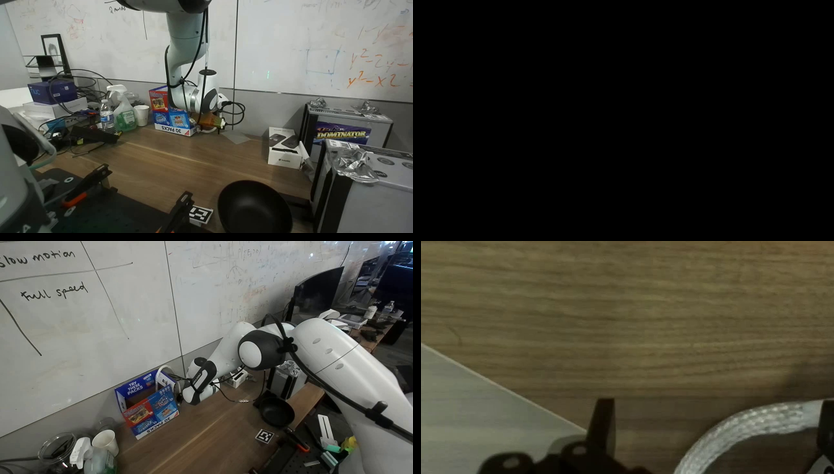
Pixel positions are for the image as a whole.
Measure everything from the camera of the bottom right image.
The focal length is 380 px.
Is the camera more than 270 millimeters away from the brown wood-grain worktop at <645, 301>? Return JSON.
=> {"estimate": false}
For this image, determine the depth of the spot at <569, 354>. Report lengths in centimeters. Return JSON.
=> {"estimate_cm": 16.4}
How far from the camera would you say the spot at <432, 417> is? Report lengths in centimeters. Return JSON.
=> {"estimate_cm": 18.5}
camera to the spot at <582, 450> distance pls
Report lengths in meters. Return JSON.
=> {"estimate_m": 0.115}
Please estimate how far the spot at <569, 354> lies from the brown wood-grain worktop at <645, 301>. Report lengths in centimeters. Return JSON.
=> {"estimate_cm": 4.0}
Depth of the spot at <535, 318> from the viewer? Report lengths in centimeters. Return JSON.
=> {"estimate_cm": 15.2}
